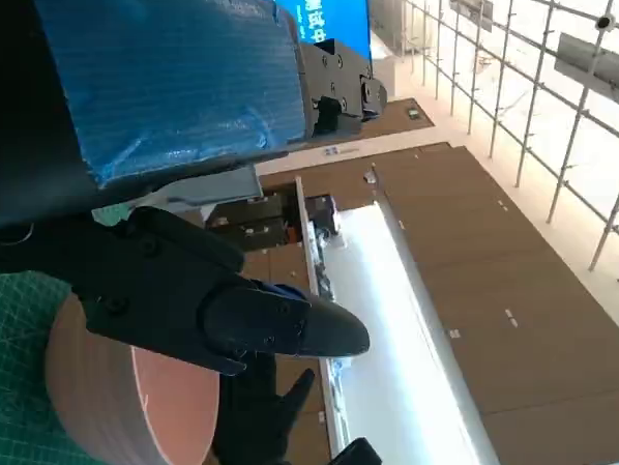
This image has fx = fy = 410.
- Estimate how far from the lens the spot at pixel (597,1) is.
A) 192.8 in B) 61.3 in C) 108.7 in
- C) 108.7 in
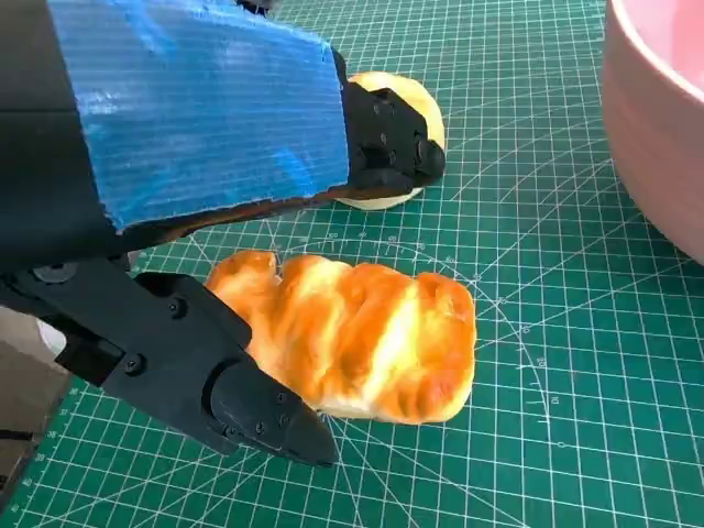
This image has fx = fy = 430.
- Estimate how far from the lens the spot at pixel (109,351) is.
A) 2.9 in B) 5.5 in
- A) 2.9 in
